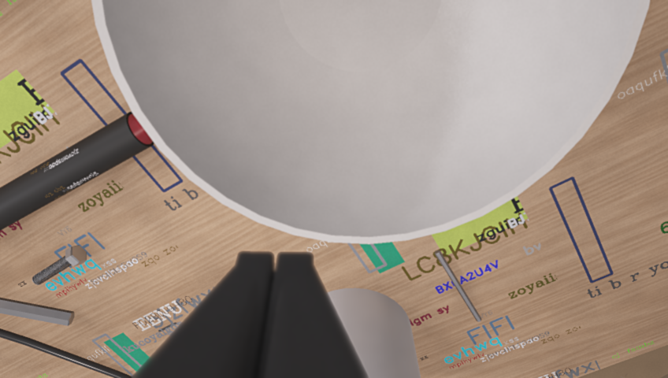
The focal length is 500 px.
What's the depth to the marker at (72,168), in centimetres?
21.9 cm
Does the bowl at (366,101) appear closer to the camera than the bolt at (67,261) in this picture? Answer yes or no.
Yes
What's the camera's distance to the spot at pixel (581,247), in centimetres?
26.1 cm
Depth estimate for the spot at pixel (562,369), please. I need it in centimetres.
30.5 cm
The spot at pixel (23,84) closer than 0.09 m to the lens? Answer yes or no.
No
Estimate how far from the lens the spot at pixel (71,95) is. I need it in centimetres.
22.1 cm
